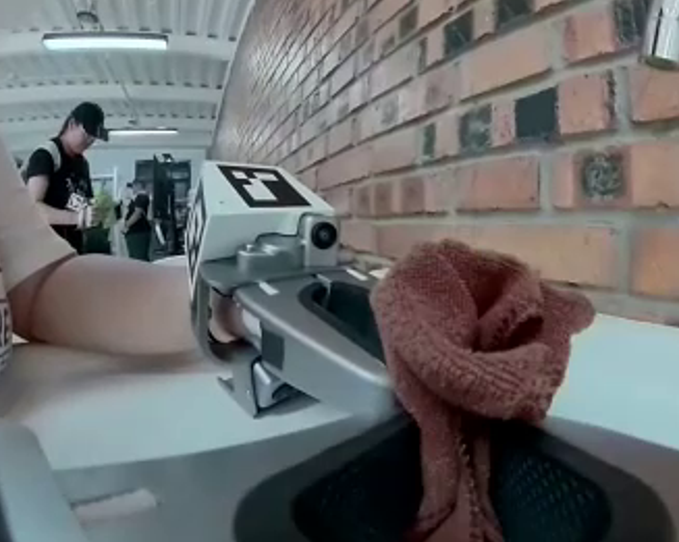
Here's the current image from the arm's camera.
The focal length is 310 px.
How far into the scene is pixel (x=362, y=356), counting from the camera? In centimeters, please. Looks like 12.9 cm.
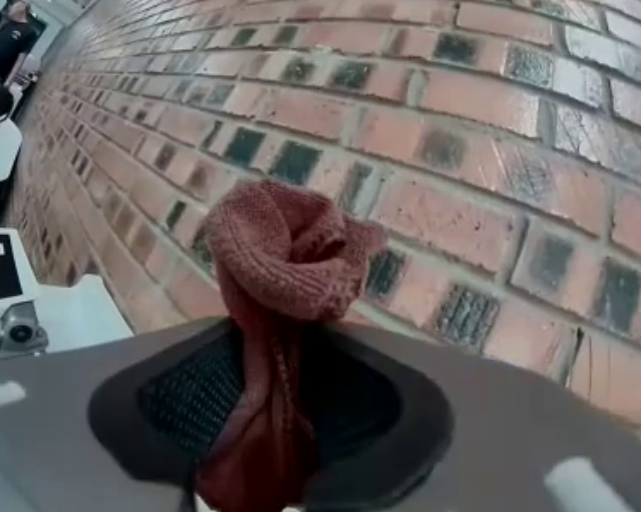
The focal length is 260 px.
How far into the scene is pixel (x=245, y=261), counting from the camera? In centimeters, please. Looks like 7.9 cm.
